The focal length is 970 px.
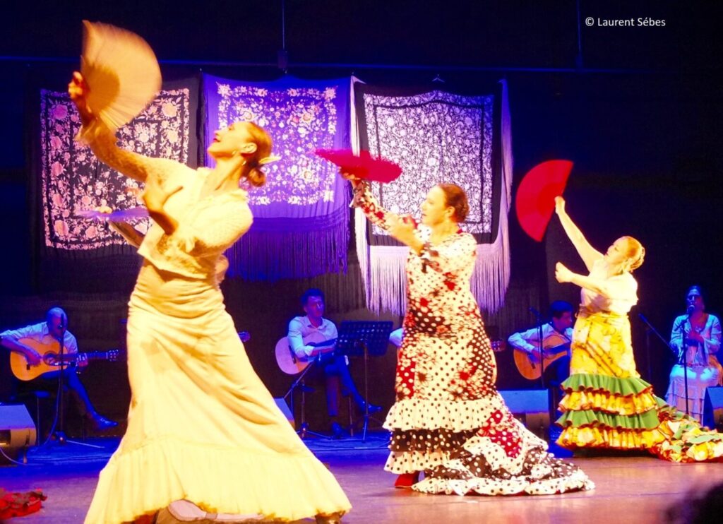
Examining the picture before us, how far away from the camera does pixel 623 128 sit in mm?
10328

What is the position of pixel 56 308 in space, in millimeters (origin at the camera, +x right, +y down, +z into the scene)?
(-2714, 411, 8594)

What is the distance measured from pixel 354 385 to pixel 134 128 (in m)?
3.23

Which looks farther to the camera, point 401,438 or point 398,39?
point 398,39

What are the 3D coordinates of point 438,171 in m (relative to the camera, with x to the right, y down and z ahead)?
(0.69, -0.80, 8.61)

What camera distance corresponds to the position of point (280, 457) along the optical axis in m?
3.66

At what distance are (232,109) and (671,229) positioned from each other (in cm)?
507

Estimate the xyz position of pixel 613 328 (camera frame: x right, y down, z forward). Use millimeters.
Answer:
(1778, 465, 6812)

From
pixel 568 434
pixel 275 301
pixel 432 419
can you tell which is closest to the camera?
pixel 432 419

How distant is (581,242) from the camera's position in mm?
7012

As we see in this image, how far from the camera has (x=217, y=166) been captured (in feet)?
12.8

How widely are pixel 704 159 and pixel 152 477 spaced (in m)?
8.50

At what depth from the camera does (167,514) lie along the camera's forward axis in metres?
3.87

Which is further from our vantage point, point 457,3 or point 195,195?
point 457,3

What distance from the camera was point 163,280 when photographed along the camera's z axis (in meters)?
3.59

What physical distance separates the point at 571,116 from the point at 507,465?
608cm

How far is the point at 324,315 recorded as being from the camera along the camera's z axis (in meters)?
9.74

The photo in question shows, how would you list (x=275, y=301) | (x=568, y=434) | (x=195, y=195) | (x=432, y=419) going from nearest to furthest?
(x=195, y=195) < (x=432, y=419) < (x=568, y=434) < (x=275, y=301)

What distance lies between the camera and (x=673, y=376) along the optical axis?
9562 mm

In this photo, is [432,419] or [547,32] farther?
[547,32]

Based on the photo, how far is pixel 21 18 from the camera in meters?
9.19

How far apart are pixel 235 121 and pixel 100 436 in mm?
3440

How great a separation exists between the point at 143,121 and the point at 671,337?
573 centimetres
